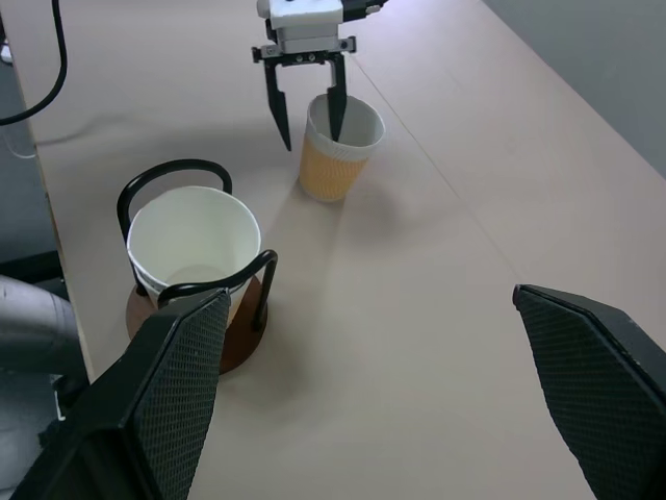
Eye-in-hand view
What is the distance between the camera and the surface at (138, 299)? The estimated depth of the surface at (138, 299) from the camera is 320 millimeters.
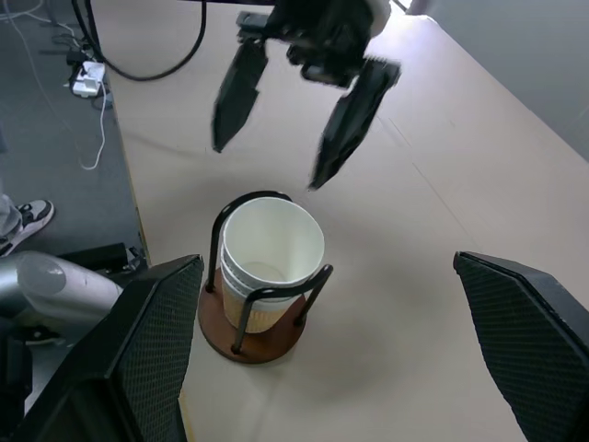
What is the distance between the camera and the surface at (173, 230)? The estimated depth of the surface at (173, 230) from the camera is 393 millimeters.
